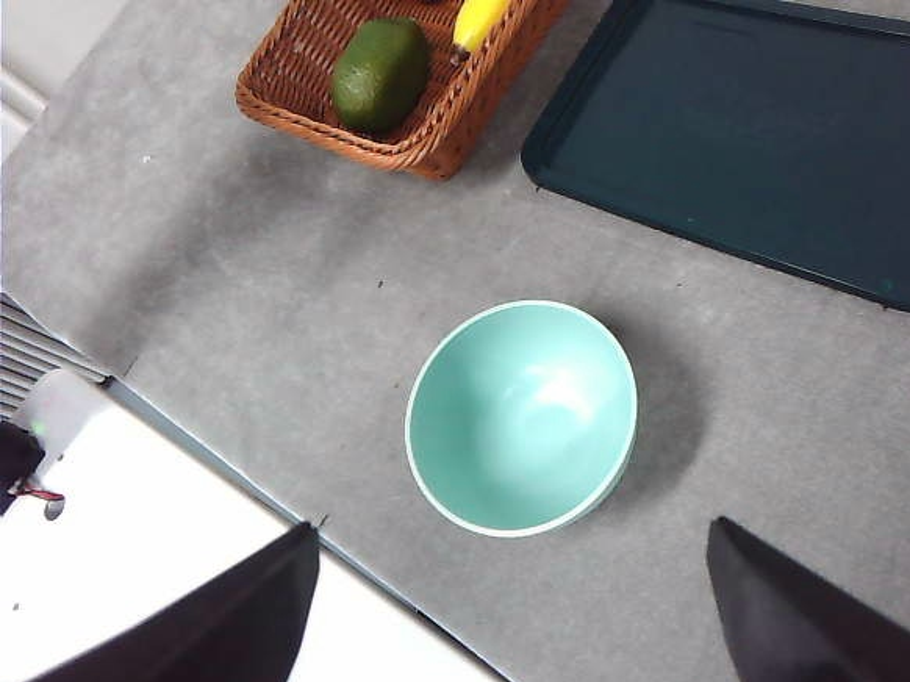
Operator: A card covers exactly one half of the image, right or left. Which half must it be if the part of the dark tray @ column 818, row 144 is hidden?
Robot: right
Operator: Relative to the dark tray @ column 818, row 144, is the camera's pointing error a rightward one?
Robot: no
